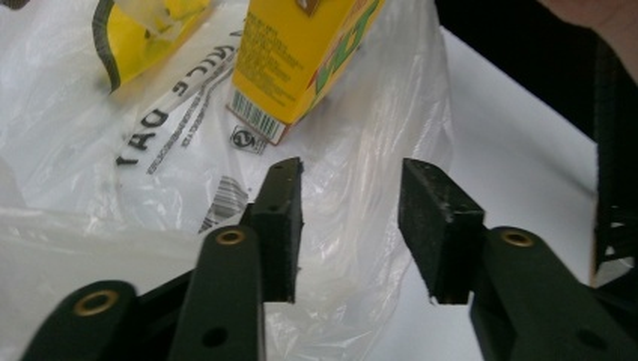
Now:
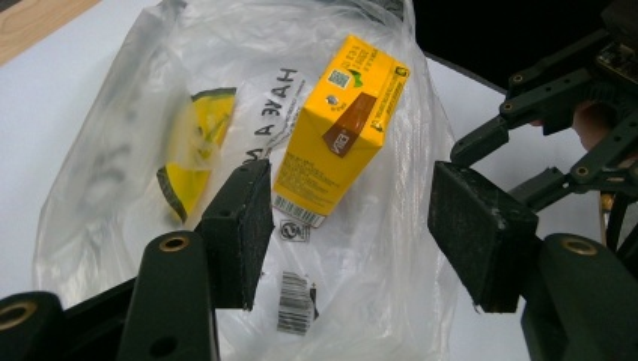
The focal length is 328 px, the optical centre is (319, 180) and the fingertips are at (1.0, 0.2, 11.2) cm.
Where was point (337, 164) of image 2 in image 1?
[304, 31]
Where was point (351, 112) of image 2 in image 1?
out of view
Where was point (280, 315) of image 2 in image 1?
[206, 222]
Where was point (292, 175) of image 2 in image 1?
[252, 52]
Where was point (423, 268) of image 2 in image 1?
[381, 202]
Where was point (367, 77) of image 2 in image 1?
out of view
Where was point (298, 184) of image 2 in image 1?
[258, 67]
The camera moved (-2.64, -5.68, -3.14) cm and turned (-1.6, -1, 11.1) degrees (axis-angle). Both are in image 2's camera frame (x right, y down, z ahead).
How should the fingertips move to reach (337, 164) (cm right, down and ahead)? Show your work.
Same point in image 1: (304, 31)
Lens distortion: small
Without the rotation = (304, 31) rotated by (1.6, 1, -11.1) degrees = (280, 25)
Parallax in y = 25 - 164 = -139 px
Pixels from centre = 25 - 180 = -155 px
Depth = (focal length * move down - pixels from centre * move ahead) / parallax = (328 * (-5.68) - (-155) * (-3.14)) / (-139) = (-1863.04 - 486.7) / (-139) = -2349.74 / (-139) = 16.9 cm
Right of the camera = (x - centre x) * depth / focal length = (337 - 319) * 16.9 / 328 = 0.9 cm
Down from the camera = (y - centre y) * depth / focal length = (164 - 180) * 16.9 / 328 = -0.8 cm
Offset = (right, down, depth) - fingertips = (0.9, -0.8, 16.9) - (1.0, 0.2, 11.2) = (-0.1, -1.0, 5.7) cm
Between the fingers? no
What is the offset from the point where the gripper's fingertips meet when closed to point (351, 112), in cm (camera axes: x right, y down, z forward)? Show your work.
Same point in image 1: out of view, so can't triangulate
Depth: about 14.9 cm
Right of the camera = (x - centre x) * depth / focal length = (351 - 319) * 14.9 / 328 = 1.5 cm
Down from the camera = (y - centre y) * depth / focal length = (112 - 180) * 14.9 / 328 = -3.1 cm
Offset = (right, down, depth) - fingertips = (1.5, -3.1, 14.9) - (1.0, 0.2, 11.2) = (0.5, -3.3, 3.7) cm
Between the fingers? no
